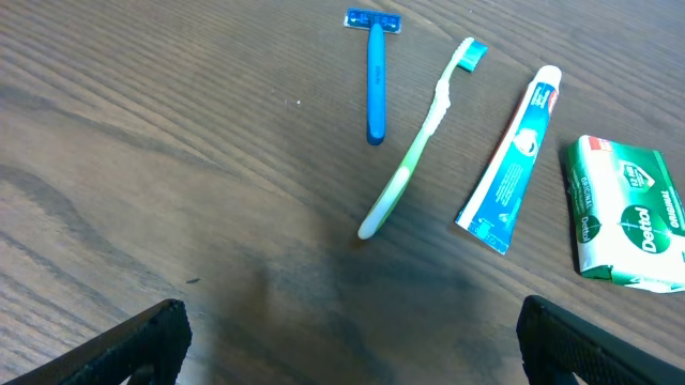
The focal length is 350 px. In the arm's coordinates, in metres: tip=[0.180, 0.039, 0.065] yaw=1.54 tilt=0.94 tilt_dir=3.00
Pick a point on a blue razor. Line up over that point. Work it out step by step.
Blue razor: at (365, 19)
Spot straight below the gripper: (316, 338)
Gap right in the image ≈ 0.025 m
Gap up in the image ≈ 0.217 m
Image right, in the arm's axes = (cos(yaw), sin(yaw)) = (cos(1.54), sin(1.54)) = (0.031, 1.000)
Image up, in the arm's axes = (-sin(yaw), cos(yaw)) = (-1.000, 0.031)
Move = gap right × image right + gap up × image up = 0.025 × (0.031, 1.000) + 0.217 × (-1.000, 0.031) = (-0.216, 0.032) m
New position = tip + move = (0.180, 0.039) + (-0.216, 0.032) = (-0.036, 0.071) m
Length of the move = √((-0.216)² + 0.032²) = 0.218 m
Lined up before moving (within 0.02 m)? 0.218 ≥ 0.02, so no
